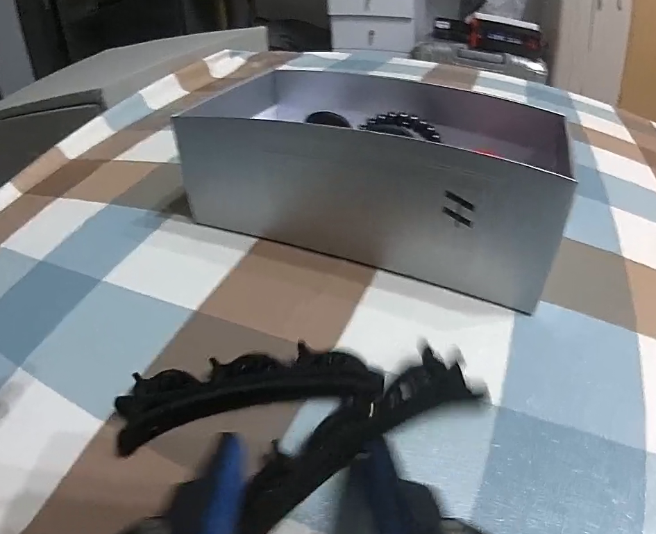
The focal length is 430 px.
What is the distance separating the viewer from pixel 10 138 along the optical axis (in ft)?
1.668

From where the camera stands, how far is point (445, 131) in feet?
0.766

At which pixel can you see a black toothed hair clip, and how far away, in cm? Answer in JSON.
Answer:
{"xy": [289, 385], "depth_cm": 13.7}

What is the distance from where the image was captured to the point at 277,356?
0.156m

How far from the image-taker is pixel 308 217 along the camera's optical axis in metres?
0.193

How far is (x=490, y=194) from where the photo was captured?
0.484 ft

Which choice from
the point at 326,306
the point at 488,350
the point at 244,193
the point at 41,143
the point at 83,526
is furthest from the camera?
the point at 41,143

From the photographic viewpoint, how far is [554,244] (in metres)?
0.146

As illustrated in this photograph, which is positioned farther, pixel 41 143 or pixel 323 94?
pixel 41 143

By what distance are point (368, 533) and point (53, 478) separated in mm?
109

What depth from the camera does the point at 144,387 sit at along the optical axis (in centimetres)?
14.0

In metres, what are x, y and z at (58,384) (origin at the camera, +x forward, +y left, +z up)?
(0.146, 0.111, -0.045)

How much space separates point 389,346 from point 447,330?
25 millimetres

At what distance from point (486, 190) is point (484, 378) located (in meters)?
0.068

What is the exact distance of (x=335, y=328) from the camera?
0.166 meters

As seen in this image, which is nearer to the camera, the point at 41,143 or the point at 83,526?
the point at 83,526

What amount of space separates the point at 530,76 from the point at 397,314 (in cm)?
139.4

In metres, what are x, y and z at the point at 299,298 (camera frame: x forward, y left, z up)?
(0.180, 0.012, -0.013)
